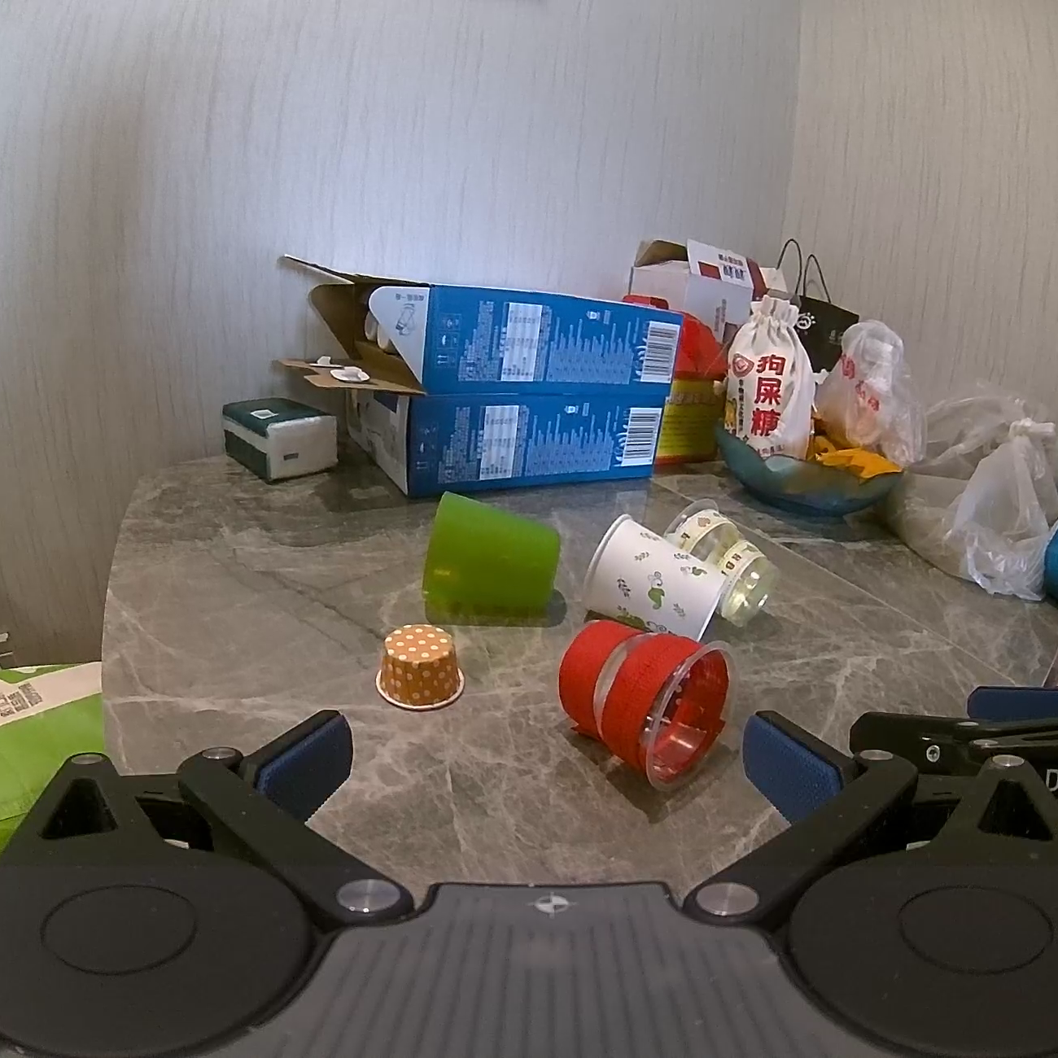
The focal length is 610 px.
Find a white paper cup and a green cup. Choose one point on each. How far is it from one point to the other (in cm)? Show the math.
White paper cup: at (643, 582), depth ≈ 36.2 cm
Green cup: at (489, 560), depth ≈ 37.0 cm
Difference across the image ≈ 9.4 cm
Depth difference = 37.0 - 36.2 = 0.8 cm
Total distance = sqrt(difference across the image^2 + depth difference^2) = sqrt(9.4^2 + 0.8^2) = 9.4 cm
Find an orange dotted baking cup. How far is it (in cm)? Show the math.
Location: (421, 674)
Edge pixels: (420, 624), (420, 710)
Size in the image = 710 - 624 = 86 px
Actual size ≈ 4.6 cm
Depth = focal length * actual size / size in the image = 610 * 4.6 / 86 = 32.6 cm
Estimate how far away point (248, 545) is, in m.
0.442
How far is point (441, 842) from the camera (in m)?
0.231
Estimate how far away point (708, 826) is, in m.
0.252
